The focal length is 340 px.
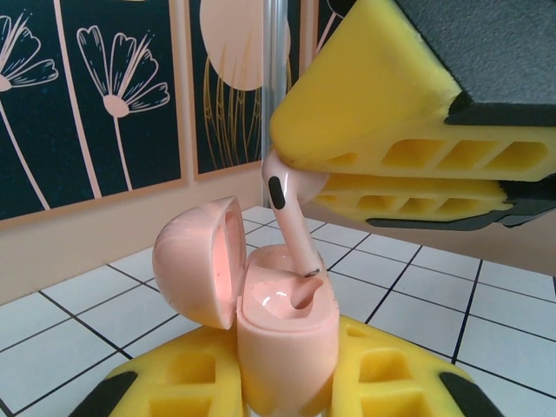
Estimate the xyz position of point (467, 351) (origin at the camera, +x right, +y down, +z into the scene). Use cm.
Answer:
(21.2, 15.6, 37.6)

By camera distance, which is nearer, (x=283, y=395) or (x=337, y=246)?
(x=283, y=395)

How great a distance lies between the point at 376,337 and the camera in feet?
0.248

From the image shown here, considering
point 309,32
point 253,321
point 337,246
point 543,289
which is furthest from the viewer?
point 309,32

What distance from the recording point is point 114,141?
530 mm

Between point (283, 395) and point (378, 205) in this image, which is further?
point (378, 205)

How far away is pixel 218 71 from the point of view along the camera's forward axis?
0.680 meters

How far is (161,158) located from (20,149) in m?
0.215

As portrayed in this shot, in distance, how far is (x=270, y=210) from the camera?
82.8cm

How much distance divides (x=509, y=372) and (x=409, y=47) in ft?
1.330

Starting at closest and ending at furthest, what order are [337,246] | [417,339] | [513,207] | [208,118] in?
[513,207] → [417,339] → [337,246] → [208,118]

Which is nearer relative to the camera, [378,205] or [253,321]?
[253,321]

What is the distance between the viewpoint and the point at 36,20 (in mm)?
420

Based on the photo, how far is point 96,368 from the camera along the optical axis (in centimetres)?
34.5

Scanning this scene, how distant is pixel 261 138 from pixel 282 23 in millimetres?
259

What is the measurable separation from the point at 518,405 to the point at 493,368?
1.72 inches

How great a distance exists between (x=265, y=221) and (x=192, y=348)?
69.0 cm

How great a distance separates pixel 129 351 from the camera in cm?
36.9

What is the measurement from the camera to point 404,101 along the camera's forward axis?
6.4cm

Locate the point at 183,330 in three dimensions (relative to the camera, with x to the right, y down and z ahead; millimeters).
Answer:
(-109, 142, 404)

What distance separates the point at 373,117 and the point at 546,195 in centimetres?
6.3

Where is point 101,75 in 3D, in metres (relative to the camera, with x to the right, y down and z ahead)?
(-0.254, -0.197, 0.495)

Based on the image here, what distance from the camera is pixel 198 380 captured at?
2.80 inches
